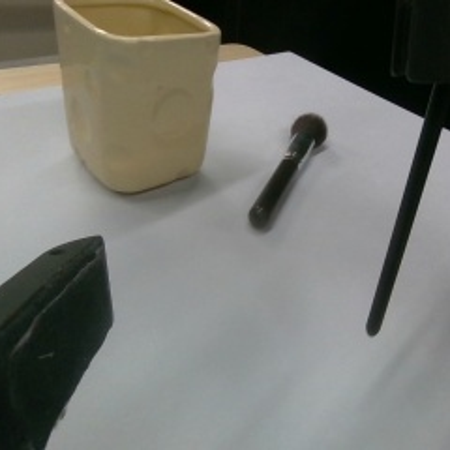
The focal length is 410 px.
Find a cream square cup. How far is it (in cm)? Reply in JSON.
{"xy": [135, 89], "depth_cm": 23.0}
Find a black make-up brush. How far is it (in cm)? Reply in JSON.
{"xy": [285, 175], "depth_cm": 31.6}
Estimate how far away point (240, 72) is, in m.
0.50
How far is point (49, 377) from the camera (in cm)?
6.9
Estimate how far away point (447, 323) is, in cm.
25.1
